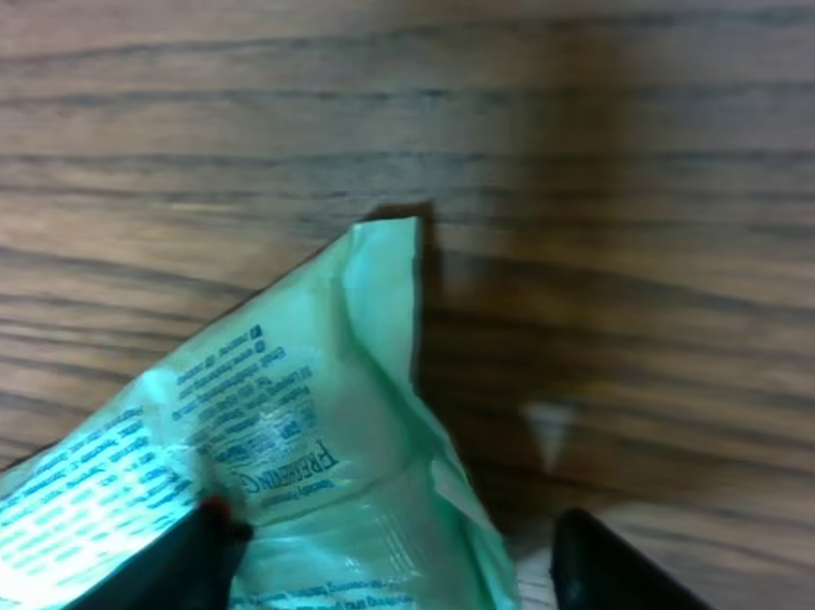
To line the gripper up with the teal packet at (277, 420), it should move 1.7 centimetres left and 2.2 centimetres up.
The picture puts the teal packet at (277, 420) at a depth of 8.6 centimetres.
